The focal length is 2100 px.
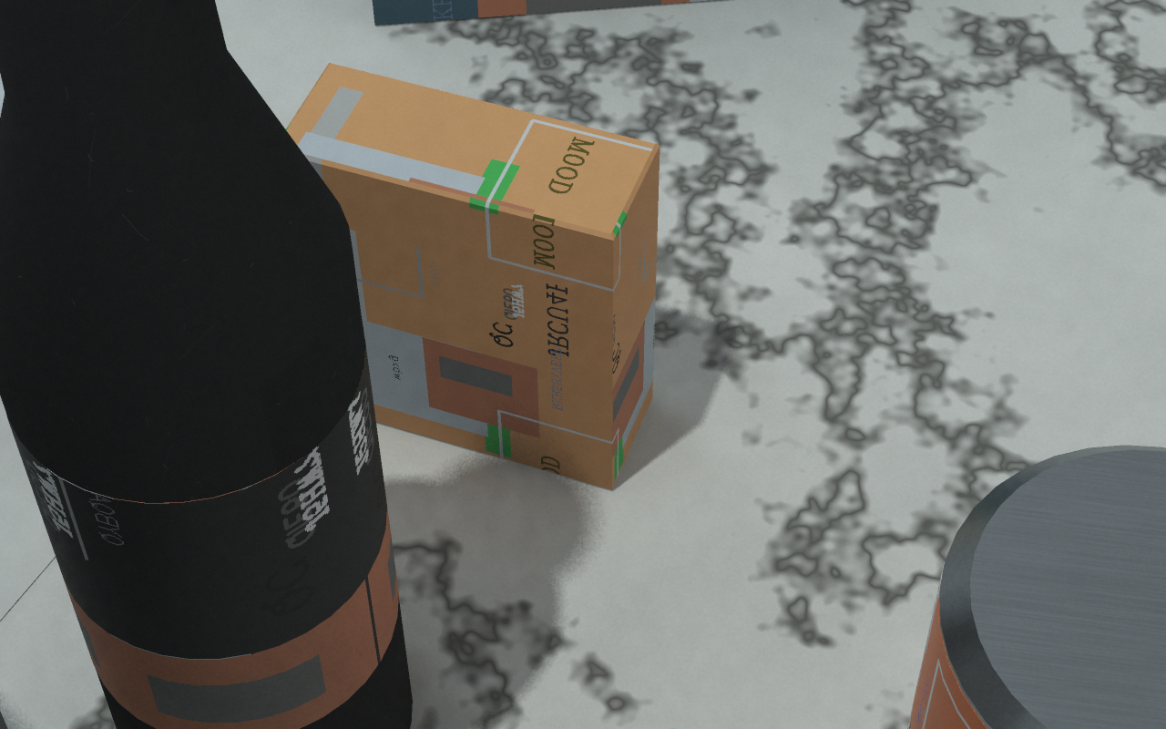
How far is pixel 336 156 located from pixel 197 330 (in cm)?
12.3

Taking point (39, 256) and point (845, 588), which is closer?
point (39, 256)

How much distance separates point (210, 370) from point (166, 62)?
5.0cm

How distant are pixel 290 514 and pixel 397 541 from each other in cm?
12.3

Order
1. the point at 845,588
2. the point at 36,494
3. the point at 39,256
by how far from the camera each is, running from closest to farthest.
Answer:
the point at 39,256
the point at 36,494
the point at 845,588

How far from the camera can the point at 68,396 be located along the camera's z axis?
0.31m

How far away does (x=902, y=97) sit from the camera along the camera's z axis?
1.824ft

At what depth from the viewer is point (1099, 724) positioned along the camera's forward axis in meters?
0.30

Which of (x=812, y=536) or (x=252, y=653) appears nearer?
(x=252, y=653)

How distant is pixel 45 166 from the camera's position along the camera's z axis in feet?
0.97

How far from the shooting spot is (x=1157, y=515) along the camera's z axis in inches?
12.55

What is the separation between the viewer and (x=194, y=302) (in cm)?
30.5

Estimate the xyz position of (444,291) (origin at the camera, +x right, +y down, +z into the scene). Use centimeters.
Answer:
(-2.9, -1.5, 44.1)

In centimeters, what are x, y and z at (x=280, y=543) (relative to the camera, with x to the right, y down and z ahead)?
(-5.0, 3.0, 34.7)

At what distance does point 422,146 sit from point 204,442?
123mm

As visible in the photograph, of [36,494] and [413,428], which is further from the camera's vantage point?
[413,428]

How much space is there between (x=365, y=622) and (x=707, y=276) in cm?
16.4

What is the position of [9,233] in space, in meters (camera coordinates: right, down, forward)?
(-0.084, -0.019, 0.306)

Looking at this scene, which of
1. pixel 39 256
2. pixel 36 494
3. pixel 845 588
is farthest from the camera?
pixel 845 588

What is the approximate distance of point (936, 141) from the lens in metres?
0.55

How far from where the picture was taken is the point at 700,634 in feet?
1.47

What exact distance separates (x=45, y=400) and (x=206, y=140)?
0.165ft

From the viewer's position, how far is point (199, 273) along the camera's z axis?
30.4 centimetres
